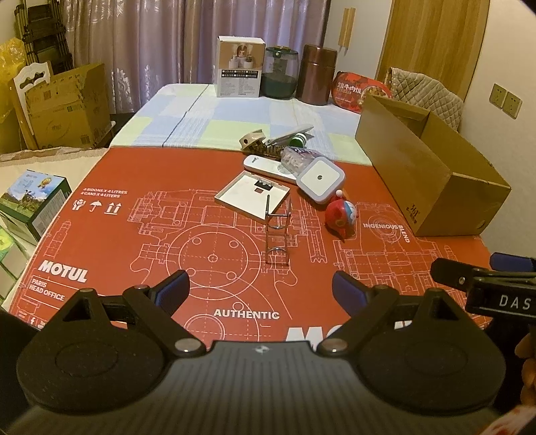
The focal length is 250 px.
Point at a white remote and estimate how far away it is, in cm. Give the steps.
Position in the image: (259, 165)
Opposite edges: (244, 160), (293, 175)
Apparent size = √((293 - 244)² + (175 - 160)²) = 51 px
True size ≈ 9.1 cm
Distance from the camera = focal length · true size / apparent size = 250 · 9.1 / 51 = 44.6 cm
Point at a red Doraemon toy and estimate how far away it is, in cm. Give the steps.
Position in the image: (341, 213)
Opposite edges: (331, 229), (351, 203)
Apparent size = √((351 - 331)² + (229 - 203)²) = 33 px
True size ≈ 4.5 cm
Distance from the camera = focal length · true size / apparent size = 250 · 4.5 / 33 = 34.1 cm
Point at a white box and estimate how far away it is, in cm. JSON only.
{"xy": [239, 56], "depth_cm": 61.3}
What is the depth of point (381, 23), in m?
0.65
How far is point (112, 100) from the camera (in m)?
1.48
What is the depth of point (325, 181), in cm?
37.4
